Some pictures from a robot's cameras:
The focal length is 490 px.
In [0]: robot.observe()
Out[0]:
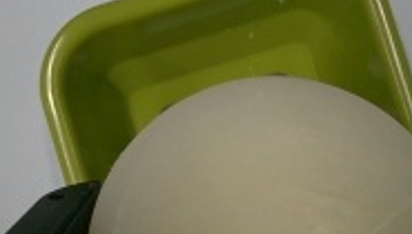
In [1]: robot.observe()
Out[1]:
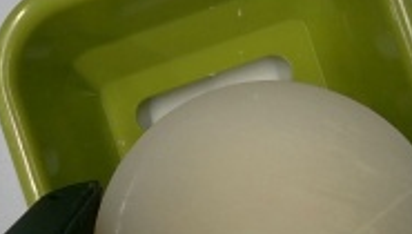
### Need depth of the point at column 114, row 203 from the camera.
7.7 cm.

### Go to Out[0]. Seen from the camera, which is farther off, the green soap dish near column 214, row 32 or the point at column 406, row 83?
The green soap dish near column 214, row 32 is more distant.

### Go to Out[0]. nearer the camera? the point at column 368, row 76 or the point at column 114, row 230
The point at column 114, row 230 is in front.

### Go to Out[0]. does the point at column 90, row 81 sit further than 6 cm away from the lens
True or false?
True

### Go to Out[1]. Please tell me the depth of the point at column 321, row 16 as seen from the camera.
12.8 cm, roughly.

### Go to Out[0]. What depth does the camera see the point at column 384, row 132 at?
Approximately 7.9 cm.

